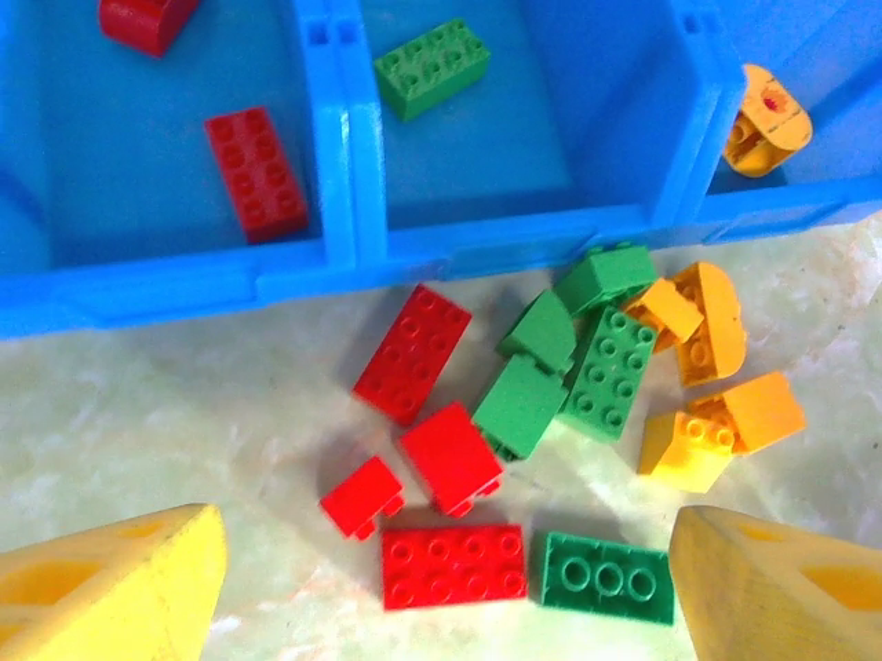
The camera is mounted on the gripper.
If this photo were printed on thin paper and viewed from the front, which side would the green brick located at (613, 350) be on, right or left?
right
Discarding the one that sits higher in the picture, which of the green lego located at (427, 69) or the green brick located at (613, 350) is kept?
the green brick
